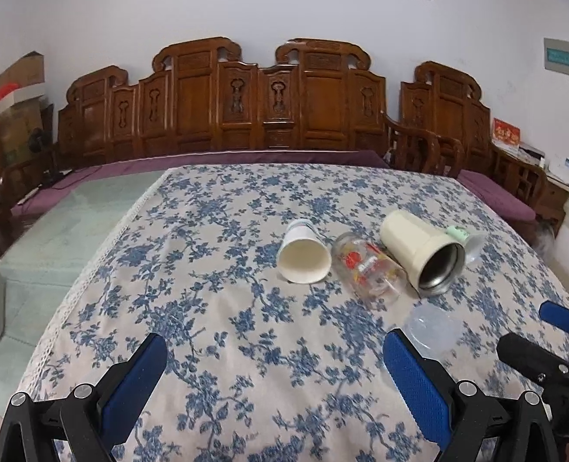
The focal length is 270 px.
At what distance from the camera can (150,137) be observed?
134.2 centimetres

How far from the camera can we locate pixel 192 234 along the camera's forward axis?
0.461m

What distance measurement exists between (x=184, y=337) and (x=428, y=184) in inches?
31.05

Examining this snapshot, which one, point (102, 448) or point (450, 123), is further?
point (450, 123)

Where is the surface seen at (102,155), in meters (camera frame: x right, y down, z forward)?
(-1.130, -0.505, 1.348)

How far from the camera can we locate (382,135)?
53.50 inches

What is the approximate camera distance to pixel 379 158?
4.236 feet

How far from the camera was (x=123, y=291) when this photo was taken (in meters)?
0.329

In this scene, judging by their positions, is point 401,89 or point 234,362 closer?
point 234,362

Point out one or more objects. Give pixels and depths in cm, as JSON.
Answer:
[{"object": "carved wooden bench", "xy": [233, 102], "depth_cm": 131.3}, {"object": "table", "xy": [190, 267], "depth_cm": 38.2}]

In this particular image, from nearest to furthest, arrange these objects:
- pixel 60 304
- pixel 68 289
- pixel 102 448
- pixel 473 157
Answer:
pixel 102 448 < pixel 60 304 < pixel 68 289 < pixel 473 157

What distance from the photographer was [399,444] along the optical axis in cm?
17.0

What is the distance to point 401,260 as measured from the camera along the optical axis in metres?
0.356

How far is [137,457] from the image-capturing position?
5.76 inches

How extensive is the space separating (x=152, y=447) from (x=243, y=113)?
1.440 m

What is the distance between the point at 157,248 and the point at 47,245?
32.0 centimetres

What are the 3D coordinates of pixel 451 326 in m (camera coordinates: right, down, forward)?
(0.155, 0.083, 0.201)

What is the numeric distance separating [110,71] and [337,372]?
6.125ft
